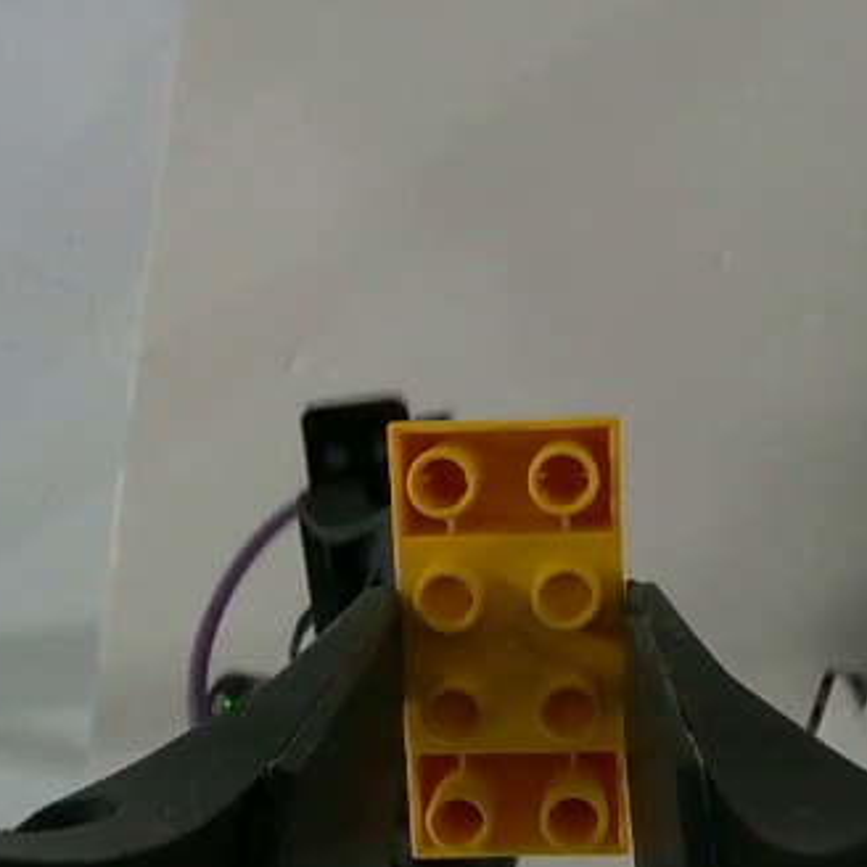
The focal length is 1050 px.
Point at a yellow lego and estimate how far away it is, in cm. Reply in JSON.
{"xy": [506, 508], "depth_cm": 14.2}
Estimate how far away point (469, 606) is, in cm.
14.0
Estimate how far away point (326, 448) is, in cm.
39.4
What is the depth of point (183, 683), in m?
0.798
